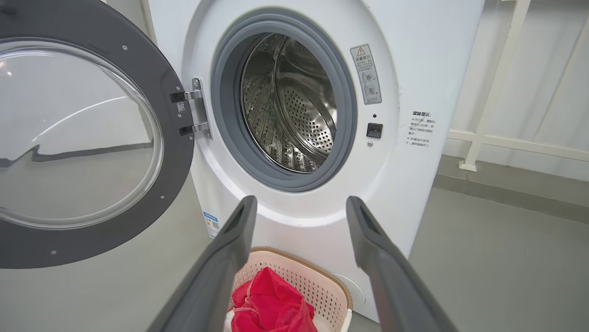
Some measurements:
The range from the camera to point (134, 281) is 63.4 cm.
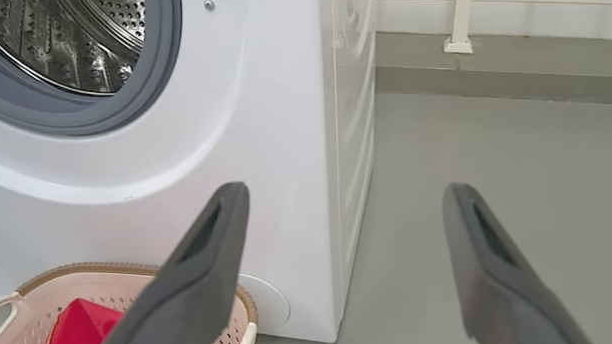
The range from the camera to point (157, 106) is 47.9 cm.
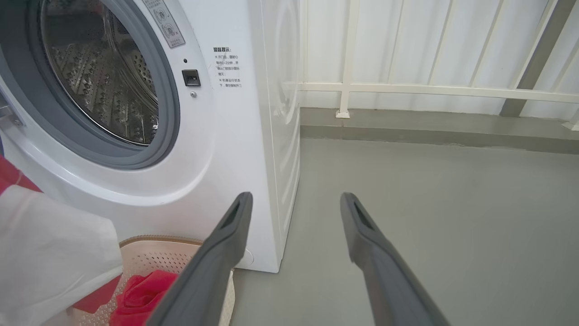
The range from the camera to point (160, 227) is 47.4 cm.
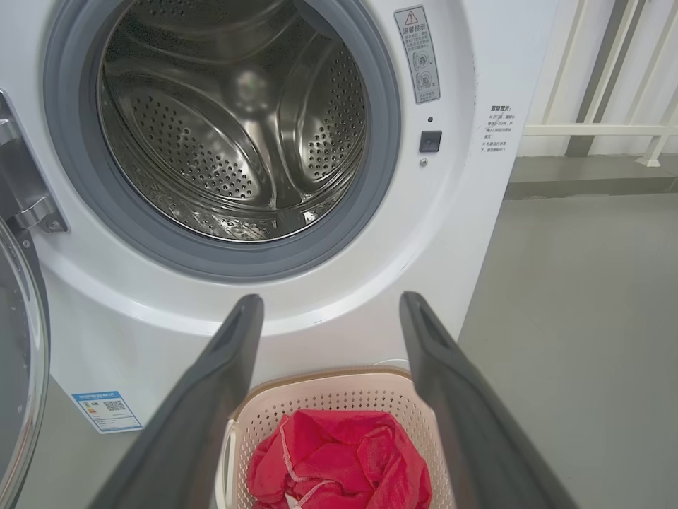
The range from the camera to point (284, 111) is 60.3 cm.
